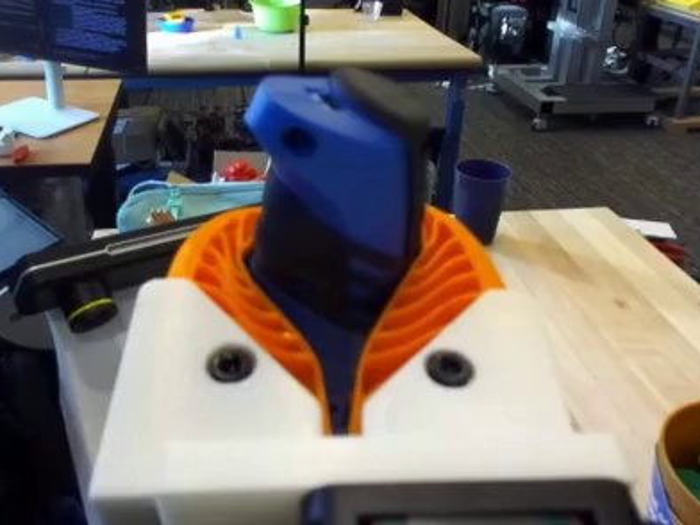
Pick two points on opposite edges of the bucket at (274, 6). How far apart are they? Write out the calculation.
Actual size ~ 16.3 cm
Opposite edges: (252, 12), (299, 12)
Size in the image = 299 - 252 = 47 px
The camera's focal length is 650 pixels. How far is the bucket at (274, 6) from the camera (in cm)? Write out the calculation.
Depth = focal length * actual size / size in the image = 650 * 16.3 / 47 = 225.4 cm
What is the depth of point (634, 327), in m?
0.728
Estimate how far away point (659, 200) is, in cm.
286.0
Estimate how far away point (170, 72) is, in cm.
188.0
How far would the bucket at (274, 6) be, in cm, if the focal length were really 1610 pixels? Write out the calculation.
Depth = focal length * actual size / size in the image = 1610 * 16.3 / 47 = 558.4 cm
